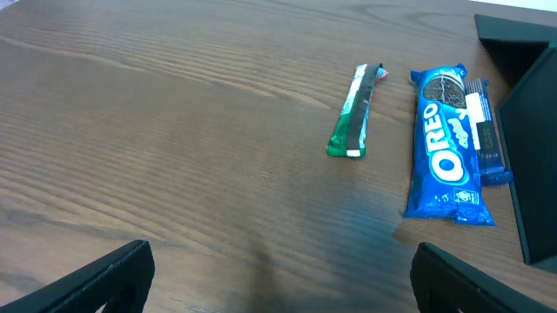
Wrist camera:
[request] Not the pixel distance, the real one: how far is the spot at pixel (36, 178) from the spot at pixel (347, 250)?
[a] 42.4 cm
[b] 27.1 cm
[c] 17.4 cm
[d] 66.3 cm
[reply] b
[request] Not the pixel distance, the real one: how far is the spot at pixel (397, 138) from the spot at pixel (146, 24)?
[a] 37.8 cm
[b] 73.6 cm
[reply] a
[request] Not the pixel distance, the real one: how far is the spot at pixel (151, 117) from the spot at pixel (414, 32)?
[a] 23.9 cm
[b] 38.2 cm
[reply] b
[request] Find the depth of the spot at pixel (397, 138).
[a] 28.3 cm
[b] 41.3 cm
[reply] a
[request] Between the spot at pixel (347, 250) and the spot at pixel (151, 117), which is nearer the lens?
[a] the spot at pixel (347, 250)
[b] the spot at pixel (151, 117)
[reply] a
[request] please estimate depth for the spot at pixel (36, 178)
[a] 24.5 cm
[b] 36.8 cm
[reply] a
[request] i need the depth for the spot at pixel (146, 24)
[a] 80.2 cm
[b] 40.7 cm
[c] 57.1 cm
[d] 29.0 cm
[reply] b
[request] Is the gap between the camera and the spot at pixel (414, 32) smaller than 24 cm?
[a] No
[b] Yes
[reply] a
